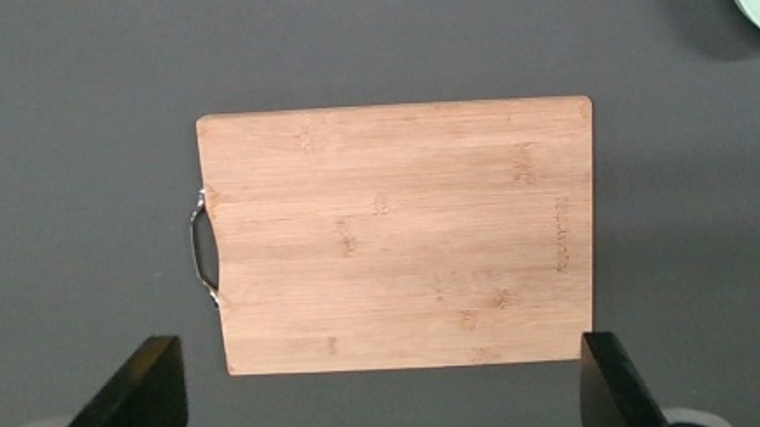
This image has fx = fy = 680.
Q1. The cutting board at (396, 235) closer than 20 inches to the fingertips? Reply YES or NO.
A1. YES.

